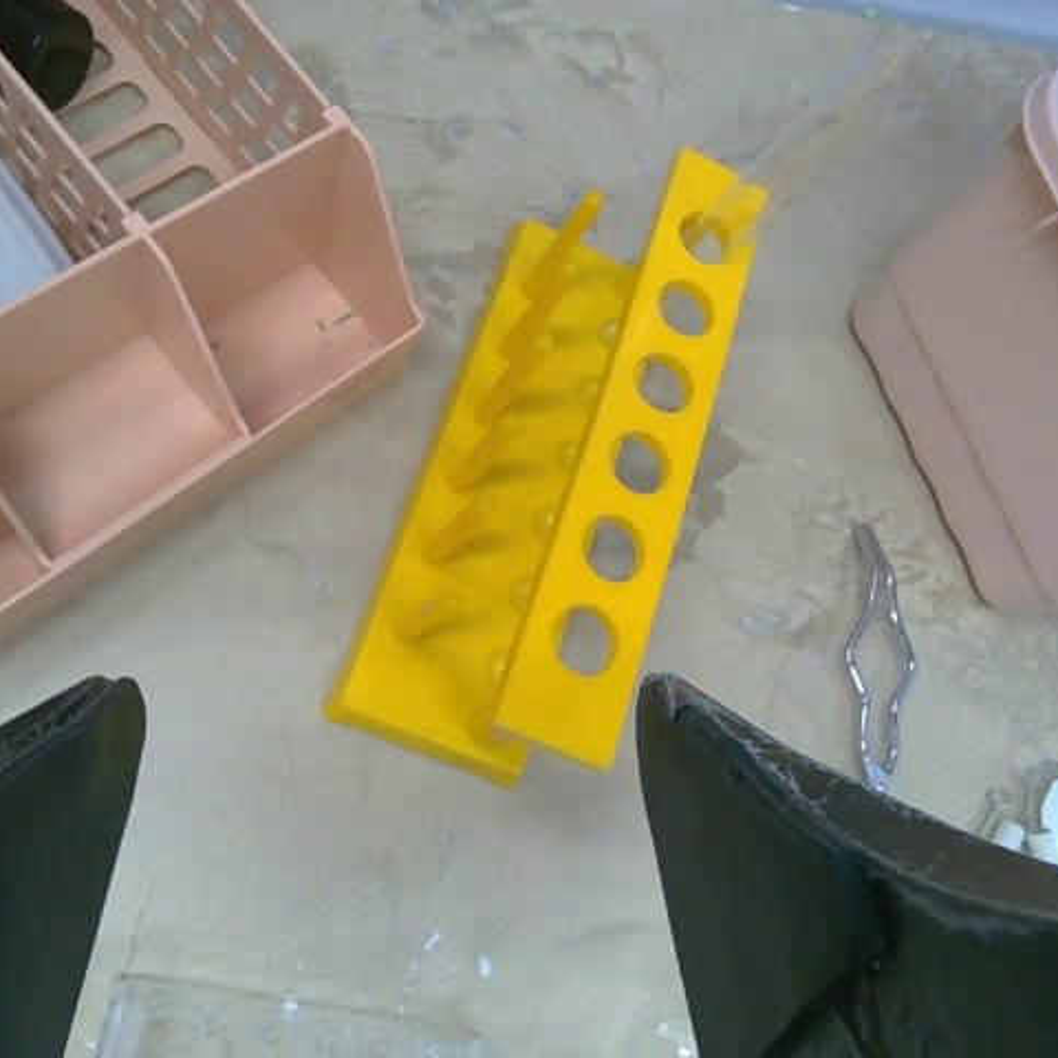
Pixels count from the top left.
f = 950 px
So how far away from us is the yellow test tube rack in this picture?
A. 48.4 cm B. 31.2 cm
B. 31.2 cm
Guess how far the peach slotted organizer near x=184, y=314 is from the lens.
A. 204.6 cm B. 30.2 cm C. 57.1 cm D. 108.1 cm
B. 30.2 cm
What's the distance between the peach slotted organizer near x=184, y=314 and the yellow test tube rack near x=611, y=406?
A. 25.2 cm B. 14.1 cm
B. 14.1 cm
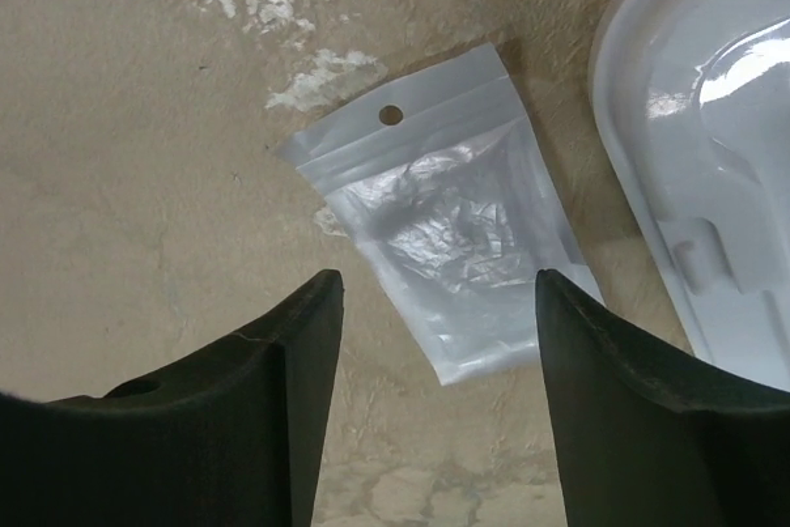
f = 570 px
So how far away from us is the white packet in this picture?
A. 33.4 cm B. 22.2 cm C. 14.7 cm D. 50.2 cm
C. 14.7 cm
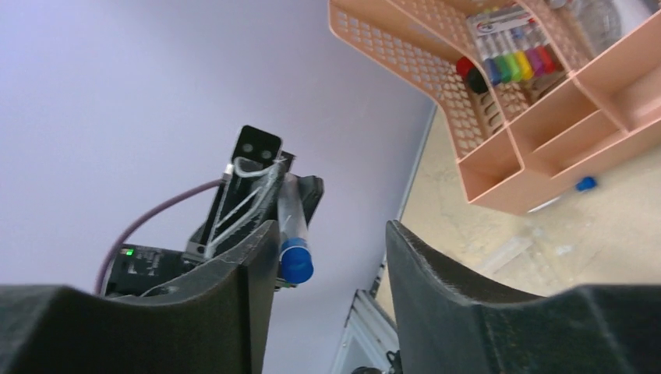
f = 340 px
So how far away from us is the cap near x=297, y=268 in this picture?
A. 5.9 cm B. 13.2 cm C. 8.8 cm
B. 13.2 cm
